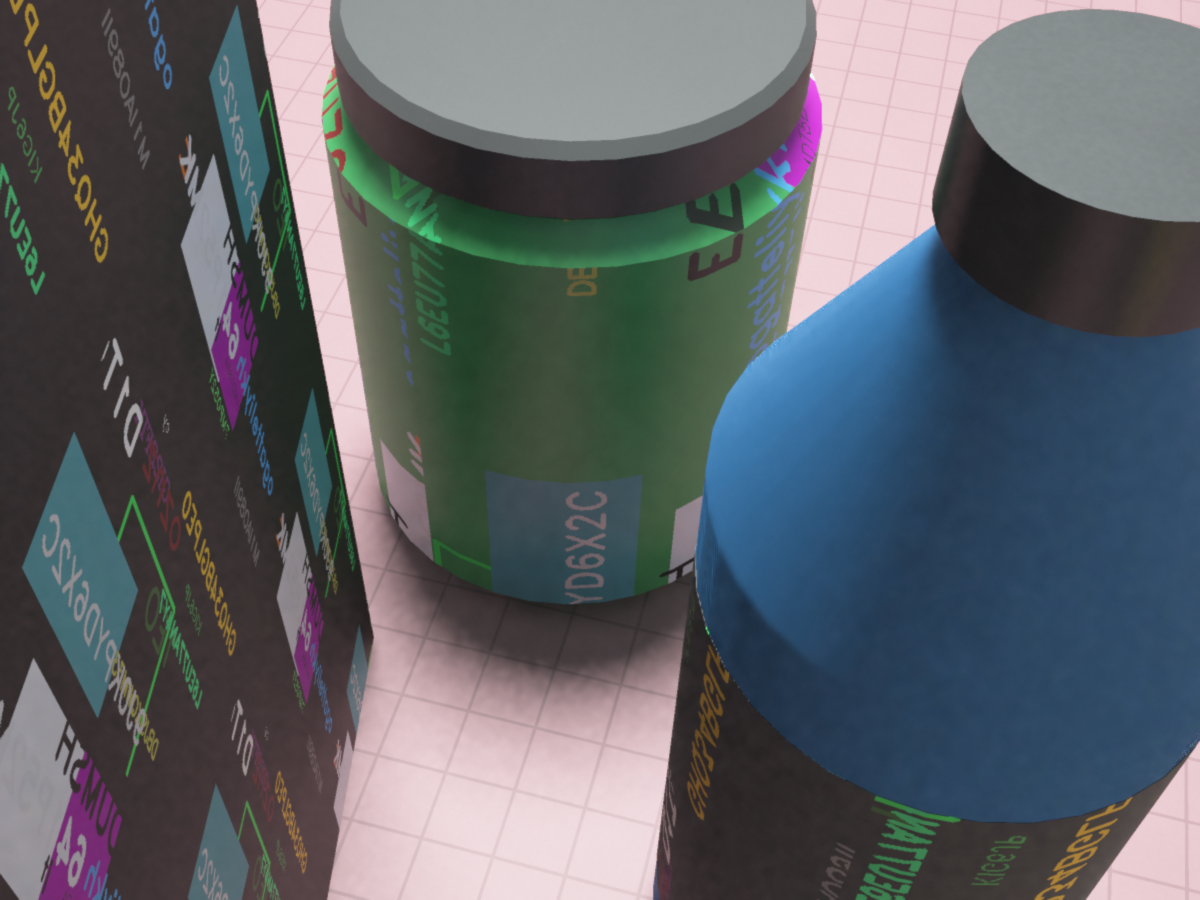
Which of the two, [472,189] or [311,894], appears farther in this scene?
[311,894]

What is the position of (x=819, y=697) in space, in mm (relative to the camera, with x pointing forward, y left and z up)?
(150, -23, -26)

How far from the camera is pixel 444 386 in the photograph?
24.7cm

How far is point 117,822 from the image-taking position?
14.1 cm

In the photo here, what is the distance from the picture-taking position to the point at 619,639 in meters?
0.291

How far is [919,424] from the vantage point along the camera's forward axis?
136mm

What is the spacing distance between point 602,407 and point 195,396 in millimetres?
96

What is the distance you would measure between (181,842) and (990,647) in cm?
9.4

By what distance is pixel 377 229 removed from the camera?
0.754 feet

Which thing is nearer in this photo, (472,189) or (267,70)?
(267,70)

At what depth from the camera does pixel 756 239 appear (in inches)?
9.04

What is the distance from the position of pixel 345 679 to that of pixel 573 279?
9.0 cm

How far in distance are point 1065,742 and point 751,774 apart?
0.143 ft

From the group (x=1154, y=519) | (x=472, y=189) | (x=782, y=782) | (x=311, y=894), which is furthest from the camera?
(x=311, y=894)

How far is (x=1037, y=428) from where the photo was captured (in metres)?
0.130

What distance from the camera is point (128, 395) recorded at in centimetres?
13.8

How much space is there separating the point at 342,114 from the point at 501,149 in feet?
0.139

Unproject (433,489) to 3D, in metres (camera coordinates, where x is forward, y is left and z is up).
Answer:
(0.274, 0.032, -0.008)

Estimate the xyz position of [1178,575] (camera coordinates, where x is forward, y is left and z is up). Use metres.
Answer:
(0.137, -0.056, -0.012)

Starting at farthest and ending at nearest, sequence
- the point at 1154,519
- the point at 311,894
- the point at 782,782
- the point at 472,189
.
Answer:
the point at 311,894 > the point at 472,189 > the point at 782,782 > the point at 1154,519

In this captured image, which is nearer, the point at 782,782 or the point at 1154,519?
the point at 1154,519

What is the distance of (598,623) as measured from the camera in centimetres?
29.3

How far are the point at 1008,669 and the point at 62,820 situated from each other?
0.295ft
